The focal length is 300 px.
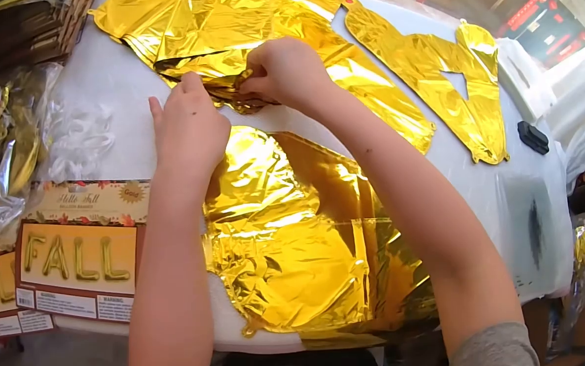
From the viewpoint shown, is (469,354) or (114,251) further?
(114,251)

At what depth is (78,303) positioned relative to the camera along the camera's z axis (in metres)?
0.259

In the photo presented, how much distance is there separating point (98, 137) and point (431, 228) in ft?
1.281

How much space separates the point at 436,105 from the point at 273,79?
0.300 metres

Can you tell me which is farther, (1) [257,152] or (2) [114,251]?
(1) [257,152]

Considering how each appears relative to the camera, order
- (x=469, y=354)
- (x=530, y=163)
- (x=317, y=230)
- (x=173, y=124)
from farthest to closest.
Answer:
(x=530, y=163)
(x=317, y=230)
(x=173, y=124)
(x=469, y=354)

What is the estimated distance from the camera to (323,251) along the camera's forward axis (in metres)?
0.349

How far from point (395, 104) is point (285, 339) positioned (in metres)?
0.366

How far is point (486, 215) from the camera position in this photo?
421mm

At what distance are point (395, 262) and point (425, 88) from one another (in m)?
0.300

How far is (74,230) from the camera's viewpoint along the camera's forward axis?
27.9cm

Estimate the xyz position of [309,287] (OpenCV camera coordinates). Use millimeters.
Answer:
(20, 119, 332)

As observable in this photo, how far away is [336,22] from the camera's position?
47.2 centimetres

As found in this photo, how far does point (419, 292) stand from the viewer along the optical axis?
1.193 ft

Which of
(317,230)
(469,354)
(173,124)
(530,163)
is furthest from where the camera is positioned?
(530,163)

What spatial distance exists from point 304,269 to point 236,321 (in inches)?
3.82

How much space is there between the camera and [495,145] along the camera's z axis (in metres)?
0.468

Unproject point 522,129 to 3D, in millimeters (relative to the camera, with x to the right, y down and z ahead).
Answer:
(494, -128, 508)

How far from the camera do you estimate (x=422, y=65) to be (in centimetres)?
48.8

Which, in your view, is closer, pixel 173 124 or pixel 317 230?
pixel 173 124

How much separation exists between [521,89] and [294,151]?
1.838ft

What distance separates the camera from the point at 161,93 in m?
0.371

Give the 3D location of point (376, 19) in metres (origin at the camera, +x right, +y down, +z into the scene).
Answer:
(0.158, -0.307, 0.493)
